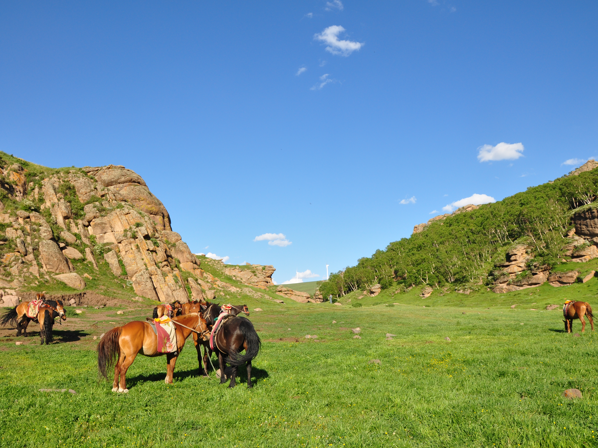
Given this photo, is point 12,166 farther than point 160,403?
Yes

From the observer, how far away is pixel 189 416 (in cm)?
793

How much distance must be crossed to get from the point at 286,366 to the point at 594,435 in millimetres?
9766

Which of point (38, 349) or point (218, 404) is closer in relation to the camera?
point (218, 404)

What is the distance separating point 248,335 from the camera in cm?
1104

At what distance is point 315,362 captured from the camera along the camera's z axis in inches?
575

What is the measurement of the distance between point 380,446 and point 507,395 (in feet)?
16.4

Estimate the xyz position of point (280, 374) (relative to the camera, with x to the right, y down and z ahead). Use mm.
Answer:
(-699, 5692, 12099)

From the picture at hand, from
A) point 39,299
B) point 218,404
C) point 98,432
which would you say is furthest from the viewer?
point 39,299

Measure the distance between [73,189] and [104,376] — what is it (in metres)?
54.6

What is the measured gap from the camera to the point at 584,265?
72.2 meters

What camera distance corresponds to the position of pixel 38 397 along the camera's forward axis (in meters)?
8.76

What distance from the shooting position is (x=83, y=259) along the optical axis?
4352cm

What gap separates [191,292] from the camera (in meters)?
52.2

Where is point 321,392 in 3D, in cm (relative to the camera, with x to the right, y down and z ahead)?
(67, 522, 996)

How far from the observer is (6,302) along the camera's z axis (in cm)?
2940

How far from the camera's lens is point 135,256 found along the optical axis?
4806 cm

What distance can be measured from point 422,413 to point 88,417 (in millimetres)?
8164

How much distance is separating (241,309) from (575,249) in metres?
92.9

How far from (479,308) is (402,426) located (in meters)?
65.0

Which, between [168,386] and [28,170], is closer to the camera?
[168,386]

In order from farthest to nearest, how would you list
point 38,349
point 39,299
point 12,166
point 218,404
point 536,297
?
point 536,297 > point 12,166 > point 39,299 > point 38,349 > point 218,404

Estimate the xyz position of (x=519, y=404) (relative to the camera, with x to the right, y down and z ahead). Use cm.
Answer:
(551, 453, 818)
